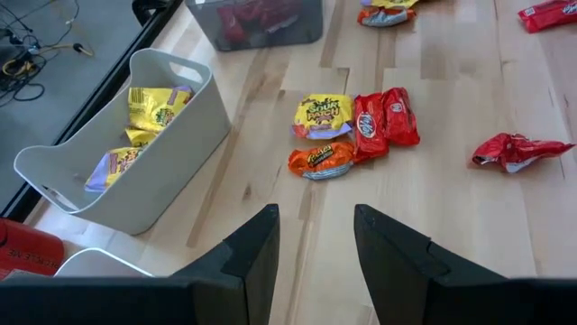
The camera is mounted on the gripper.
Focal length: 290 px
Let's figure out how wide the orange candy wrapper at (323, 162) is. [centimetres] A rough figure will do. About 3 cm.
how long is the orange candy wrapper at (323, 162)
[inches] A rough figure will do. About 3 in.
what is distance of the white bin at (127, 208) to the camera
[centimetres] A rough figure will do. About 28 cm.
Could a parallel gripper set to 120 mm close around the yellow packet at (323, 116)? Yes.
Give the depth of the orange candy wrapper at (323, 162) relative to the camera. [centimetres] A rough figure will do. About 30 cm.
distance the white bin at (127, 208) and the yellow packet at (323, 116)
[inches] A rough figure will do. About 9 in.
